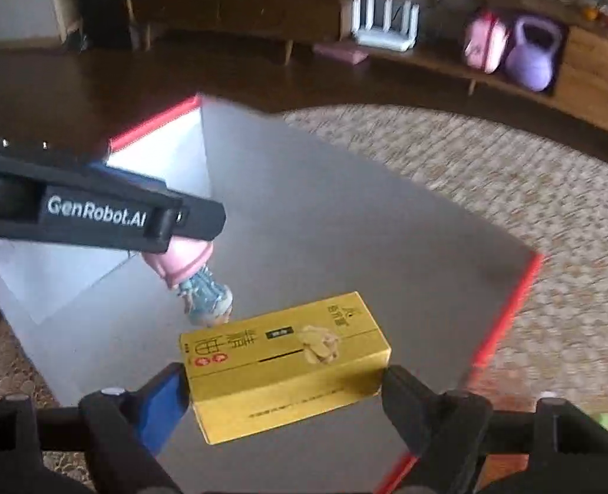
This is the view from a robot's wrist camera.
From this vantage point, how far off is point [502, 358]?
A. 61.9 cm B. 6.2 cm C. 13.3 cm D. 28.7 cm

D

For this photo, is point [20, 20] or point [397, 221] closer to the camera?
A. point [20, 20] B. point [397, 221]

B

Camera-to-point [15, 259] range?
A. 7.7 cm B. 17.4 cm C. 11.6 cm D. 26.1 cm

D

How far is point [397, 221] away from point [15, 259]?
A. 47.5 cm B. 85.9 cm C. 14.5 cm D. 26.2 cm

D

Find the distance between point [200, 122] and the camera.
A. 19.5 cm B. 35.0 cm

B

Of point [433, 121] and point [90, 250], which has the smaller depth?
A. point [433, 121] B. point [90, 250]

B

